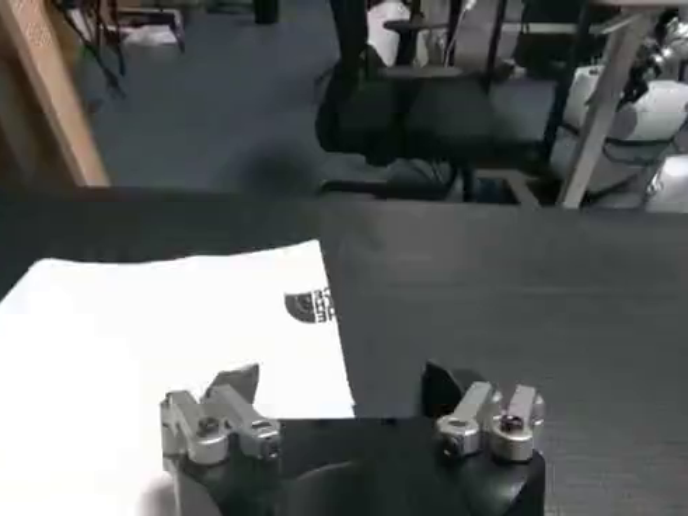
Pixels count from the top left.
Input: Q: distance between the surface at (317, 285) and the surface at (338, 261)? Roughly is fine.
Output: ~1 in
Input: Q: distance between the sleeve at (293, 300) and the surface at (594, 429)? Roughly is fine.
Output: ~6 in
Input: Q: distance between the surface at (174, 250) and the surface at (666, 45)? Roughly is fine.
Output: ~67 in
